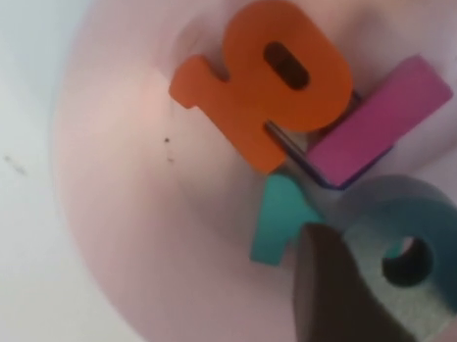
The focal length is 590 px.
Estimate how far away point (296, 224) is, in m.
0.159
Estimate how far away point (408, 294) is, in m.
0.117
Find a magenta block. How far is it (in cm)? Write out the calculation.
Position in the image: (412, 93)
Edges: (320, 172), (435, 72)
Apparent size = √((435 − 320)² + (172 − 72)²) = 152 px
Physical size ≈ 3.6 cm
Depth = focal length × physical size / apparent size = 590 × 3.6 / 152 = 14.0 cm
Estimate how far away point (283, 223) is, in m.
0.160
